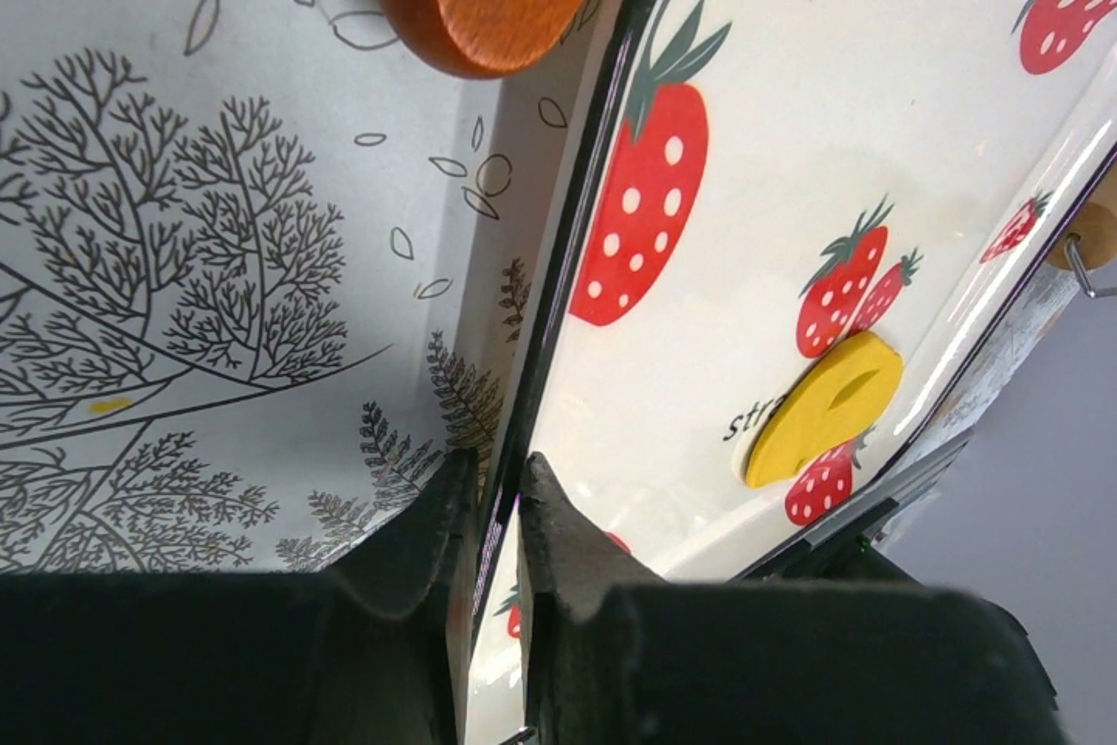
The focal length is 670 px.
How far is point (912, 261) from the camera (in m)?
0.254
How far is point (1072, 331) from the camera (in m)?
0.633
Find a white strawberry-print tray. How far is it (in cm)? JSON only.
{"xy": [844, 155], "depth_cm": 17.5}
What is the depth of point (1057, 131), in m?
0.271
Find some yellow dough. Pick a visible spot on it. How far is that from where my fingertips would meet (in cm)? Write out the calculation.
Where the fingertips would meet: at (492, 464), depth ≈ 14.9 cm
Yellow dough: at (844, 391), depth ≈ 28.5 cm
Forward = object depth - fingertip depth = 28.5 - 14.9 = 13.6 cm
Right of the fingertips ≈ 14.9 cm
Down from the fingertips ≈ -1.3 cm
Distance = sqrt(forward^2 + right^2 + down^2) = sqrt(13.6^2 + 14.9^2 + (-1.3)^2) = 20.2 cm
